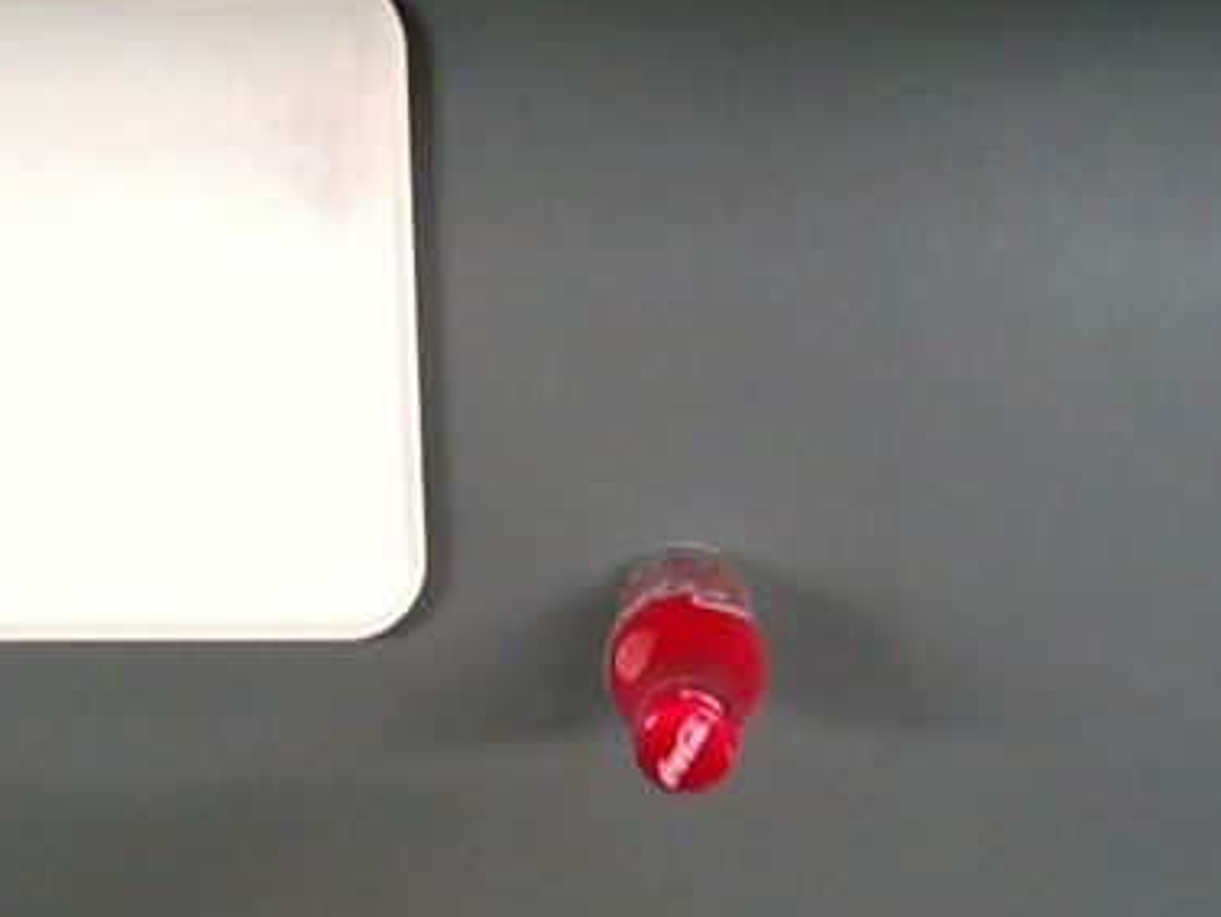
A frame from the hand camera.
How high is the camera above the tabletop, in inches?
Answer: It's 20.0 inches up.
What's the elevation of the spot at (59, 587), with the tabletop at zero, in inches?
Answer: It's 0.0 inches up.
